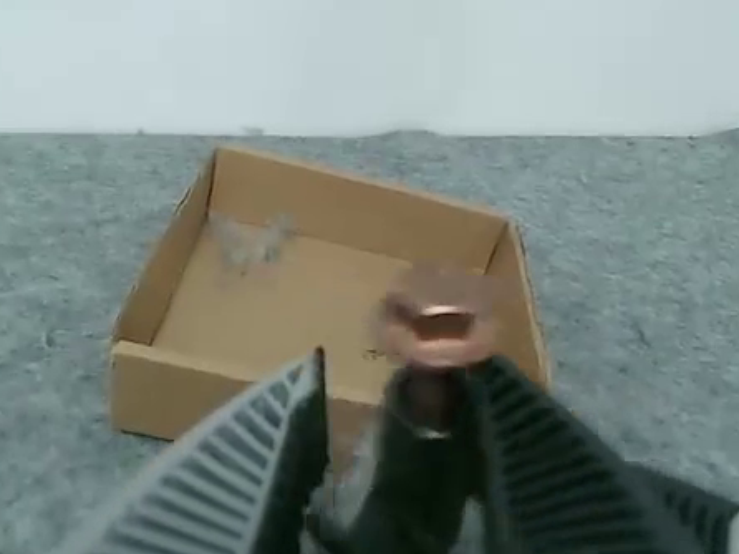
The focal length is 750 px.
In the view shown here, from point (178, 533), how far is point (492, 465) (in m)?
0.039

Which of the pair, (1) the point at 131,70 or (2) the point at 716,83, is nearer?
(1) the point at 131,70

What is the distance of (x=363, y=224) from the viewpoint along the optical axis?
1.566 ft

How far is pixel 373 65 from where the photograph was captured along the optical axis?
0.578 m

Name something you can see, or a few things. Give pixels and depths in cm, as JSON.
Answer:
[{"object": "bolt", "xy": [433, 320], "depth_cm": 11.2}]

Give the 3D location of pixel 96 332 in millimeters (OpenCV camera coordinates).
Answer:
(-139, 28, 393)

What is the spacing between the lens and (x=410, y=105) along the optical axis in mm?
616

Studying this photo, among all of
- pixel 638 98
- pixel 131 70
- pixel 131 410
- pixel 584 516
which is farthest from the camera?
pixel 638 98

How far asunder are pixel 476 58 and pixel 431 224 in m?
0.206

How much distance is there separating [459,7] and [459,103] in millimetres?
88

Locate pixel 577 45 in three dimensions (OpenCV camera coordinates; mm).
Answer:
(181, -201, 642)

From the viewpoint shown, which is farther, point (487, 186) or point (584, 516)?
point (487, 186)

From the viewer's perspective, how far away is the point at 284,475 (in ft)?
0.324

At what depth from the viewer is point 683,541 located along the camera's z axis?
0.082 metres

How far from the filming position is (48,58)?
488 millimetres

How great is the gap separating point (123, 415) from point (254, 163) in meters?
0.176

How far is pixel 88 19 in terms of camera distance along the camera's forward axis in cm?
47.7

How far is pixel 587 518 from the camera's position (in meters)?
0.086
